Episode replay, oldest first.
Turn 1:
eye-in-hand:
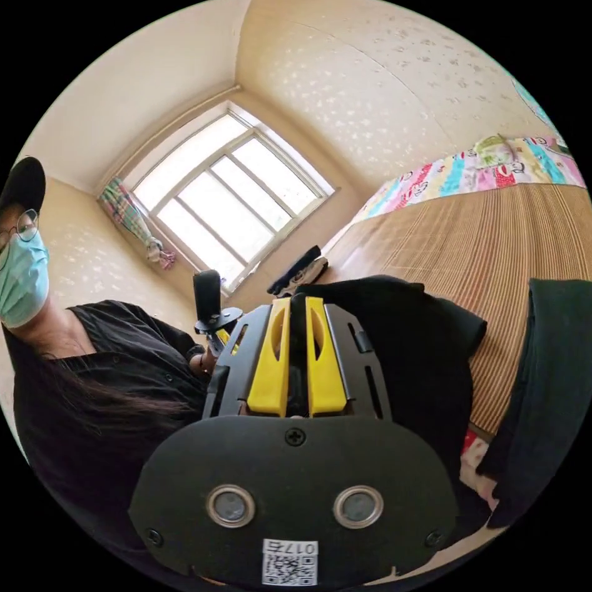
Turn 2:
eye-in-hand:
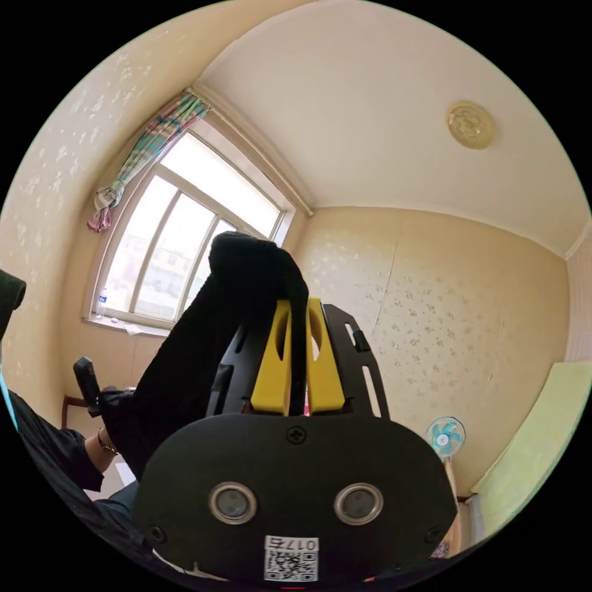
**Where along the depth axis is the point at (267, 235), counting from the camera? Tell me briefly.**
227.6 cm.

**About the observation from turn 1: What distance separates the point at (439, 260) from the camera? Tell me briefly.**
The depth is 42.6 cm.

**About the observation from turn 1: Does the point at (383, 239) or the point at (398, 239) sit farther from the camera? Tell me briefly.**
It would be the point at (383, 239).

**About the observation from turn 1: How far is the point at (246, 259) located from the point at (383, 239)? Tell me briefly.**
It comes to 158.0 cm.

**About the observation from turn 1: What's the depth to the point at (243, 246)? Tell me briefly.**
Somewhere near 195.7 cm.

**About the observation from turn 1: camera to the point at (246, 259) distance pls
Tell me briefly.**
Somewhere near 199.5 cm.

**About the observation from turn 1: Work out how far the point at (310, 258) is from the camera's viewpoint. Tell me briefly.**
Roughly 103.0 cm from the viewpoint.

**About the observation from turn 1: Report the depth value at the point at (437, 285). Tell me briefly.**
That's 38.2 cm.

